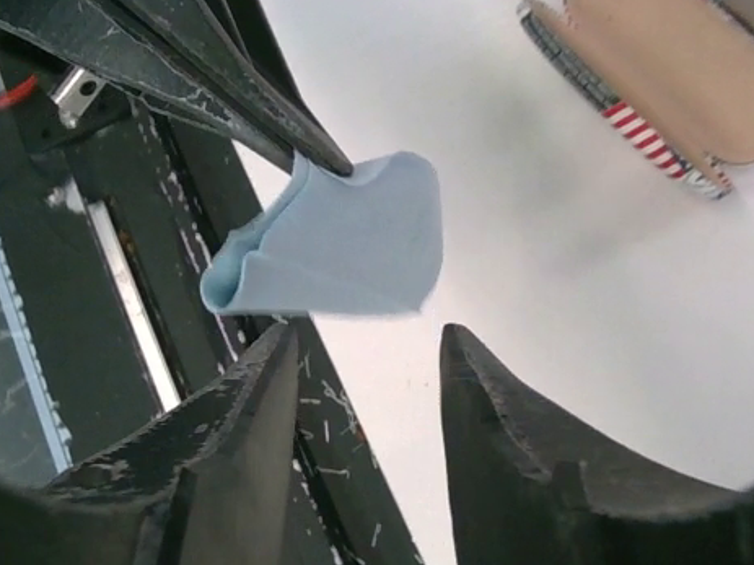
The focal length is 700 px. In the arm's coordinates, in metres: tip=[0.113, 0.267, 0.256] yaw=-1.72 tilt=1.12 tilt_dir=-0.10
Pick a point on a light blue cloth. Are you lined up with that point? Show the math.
Light blue cloth: pixel (337, 251)
Where the gripper would land if lowered straight down: (415, 385)
Error right in the picture: about -0.011 m
Error up in the picture: about 0.027 m
Picture right, in the arm's axes = (cos(yaw), sin(yaw)) = (cos(-1.72), sin(-1.72)) = (-0.149, -0.989)
Picture up, in the arm's axes = (-sin(yaw), cos(yaw)) = (0.989, -0.149)
Move = error right * picture right + error up * picture up = -0.011 * (-0.149, -0.989) + 0.027 * (0.989, -0.149) = (0.028, 0.007) m
Goal = tip + move = (0.113, 0.267) + (0.028, 0.007) = (0.141, 0.274) m
Distance to move = sqrt(0.028^2 + 0.007^2) = 0.029 m
Lined up (within 0.02 m)? 0.029 >= 0.02, so no
